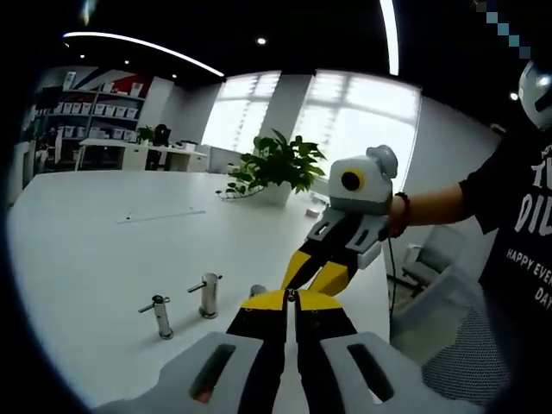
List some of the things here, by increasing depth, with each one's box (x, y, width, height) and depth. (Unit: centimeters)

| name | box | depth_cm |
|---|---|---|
| green potted plant | [226, 129, 99, 77] | 81.2 |
| white desk | [75, 138, 133, 34] | 191.3 |
| green potted plant | [137, 126, 17, 19] | 230.2 |

